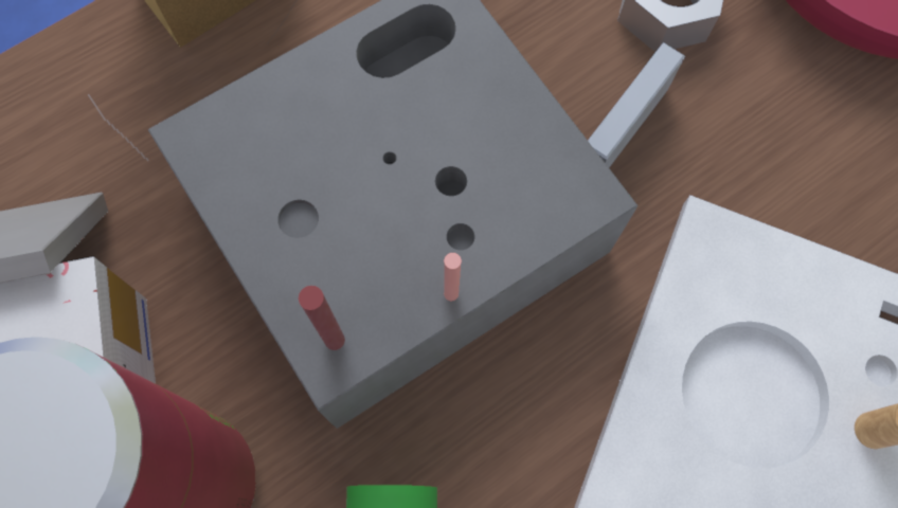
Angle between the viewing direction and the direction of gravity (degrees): 18°
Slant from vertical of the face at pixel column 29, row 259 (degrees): 54°
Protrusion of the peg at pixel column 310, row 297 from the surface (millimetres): 53 millimeters
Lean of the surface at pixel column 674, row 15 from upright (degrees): 90°
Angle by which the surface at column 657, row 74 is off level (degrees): 0°
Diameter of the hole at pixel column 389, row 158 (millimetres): 5 millimeters
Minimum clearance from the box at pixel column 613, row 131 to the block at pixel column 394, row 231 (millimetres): 7 millimeters
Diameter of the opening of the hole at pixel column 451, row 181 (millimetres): 11 millimeters
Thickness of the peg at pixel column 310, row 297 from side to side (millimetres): 7 millimeters
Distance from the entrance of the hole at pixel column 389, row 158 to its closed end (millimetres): 9 millimeters
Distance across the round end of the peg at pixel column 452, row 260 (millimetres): 5 millimeters
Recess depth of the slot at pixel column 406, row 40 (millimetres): 21 millimeters
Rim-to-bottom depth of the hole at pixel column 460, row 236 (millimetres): 6 millimeters
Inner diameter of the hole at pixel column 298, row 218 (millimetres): 14 millimeters
